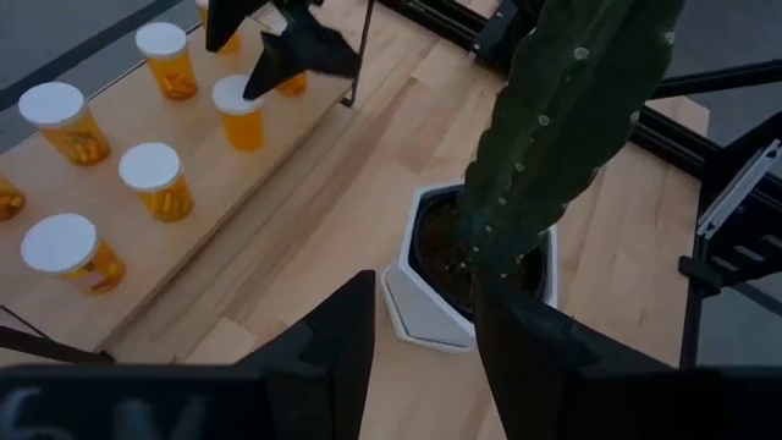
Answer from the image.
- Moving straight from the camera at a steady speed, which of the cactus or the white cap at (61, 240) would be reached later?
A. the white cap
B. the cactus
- A.
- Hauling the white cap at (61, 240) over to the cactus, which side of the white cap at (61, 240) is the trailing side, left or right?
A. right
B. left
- B.
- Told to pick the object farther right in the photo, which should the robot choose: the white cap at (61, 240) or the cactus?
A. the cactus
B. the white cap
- A.
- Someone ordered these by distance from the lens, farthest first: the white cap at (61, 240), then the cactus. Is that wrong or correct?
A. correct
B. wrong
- A.
